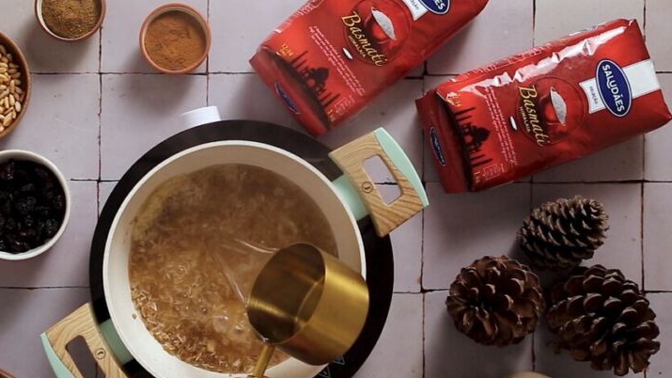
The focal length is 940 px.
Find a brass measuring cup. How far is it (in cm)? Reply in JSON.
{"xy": [304, 308], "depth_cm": 73.4}
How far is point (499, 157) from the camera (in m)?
0.840
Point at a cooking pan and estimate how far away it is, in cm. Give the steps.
Position in the image: (117, 249)
Edge pixels: (55, 373), (394, 142)
Size in pixels = √((394 - 55)² + (373 - 142)²) = 410 px
Real size ≈ 33.6 cm
Depth = focal length × real size / size in pixels = 940 × 33.6 / 410 = 77.0 cm
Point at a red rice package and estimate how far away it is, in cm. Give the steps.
Position in the image: (543, 107)
Edge pixels: (430, 148), (653, 67)
Size in pixels = √((653 - 430)² + (148 - 67)²) = 237 px
Real size ≈ 21.1 cm
Depth = focal length × real size / size in pixels = 940 × 21.1 / 237 = 83.7 cm
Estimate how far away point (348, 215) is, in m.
0.753
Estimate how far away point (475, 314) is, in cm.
83.3
